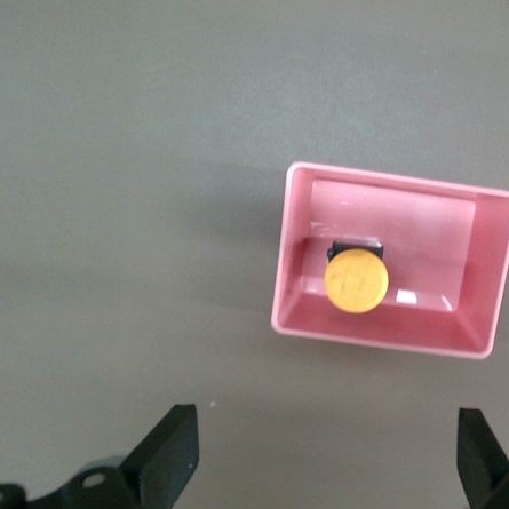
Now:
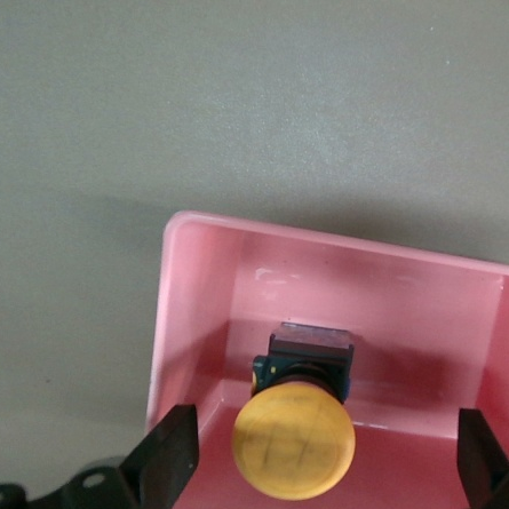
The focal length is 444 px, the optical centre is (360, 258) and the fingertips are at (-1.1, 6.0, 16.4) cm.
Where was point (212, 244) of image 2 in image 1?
[305, 183]
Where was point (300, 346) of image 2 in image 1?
[352, 243]
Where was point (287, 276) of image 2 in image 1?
[340, 210]
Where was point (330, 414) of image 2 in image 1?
[375, 262]
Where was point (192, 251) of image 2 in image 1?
[297, 185]
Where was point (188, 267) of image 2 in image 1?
[296, 194]
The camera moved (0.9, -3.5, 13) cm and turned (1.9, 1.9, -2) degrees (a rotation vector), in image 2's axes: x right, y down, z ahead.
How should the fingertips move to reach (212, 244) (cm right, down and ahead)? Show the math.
In image 1: (305, 183)
Lens distortion: small
Corrected for the turn = (305, 183) rotated by (-1.9, -1.9, 2) degrees = (293, 196)
Disparity in x = 293 - 212 = 81 px
Pixels from centre = 293 - 360 = -67 px
Depth = (focal length * move right - pixels from centre * move ahead) / disparity = (444 * 0.9 - (-67) * 13) / 81 = (399.6 - (-871)) / 81 = 1270.6 / 81 = 15.7 cm
Right of the camera = (x - centre x) * depth / focal length = (212 - 360) * 15.7 / 444 = -5.2 cm
Down from the camera = (y - centre y) * depth / focal length = (244 - 258) * 15.7 / 444 = -0.5 cm
Offset = (right, down, depth) - fingertips = (-5.2, -0.5, 15.7) - (-1.1, 6.0, 16.4) = (-4.1, -6.5, -0.7) cm
Would closing now pinch that exact spot? no
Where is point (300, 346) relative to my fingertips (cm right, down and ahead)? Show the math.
In image 1: (352, 243)
Lens distortion: small
Corrected for the turn = (352, 243) rotated by (-1.9, -1.9, 2) degrees = (338, 257)
Disparity in y = 257 - 346 = -89 px
Pixels from centre = 257 - 258 = -1 px
Depth = (focal length * move down - pixels from centre * move ahead) / disparity = (444 * (-3.5) - (-1) * 13) / (-89) = (-1554 - (-13)) / (-89) = -1541 / (-89) = 17.3 cm
Right of the camera = (x - centre x) * depth / focal length = (300 - 360) * 17.3 / 444 = -2.3 cm
Down from the camera = (y - centre y) * depth / focal length = (346 - 258) * 17.3 / 444 = 3.4 cm
Offset = (right, down, depth) - fingertips = (-2.3, 3.4, 17.3) - (-1.1, 6.0, 16.4) = (-1.2, -2.6, 0.9) cm
Would closing now pinch that exact spot? no
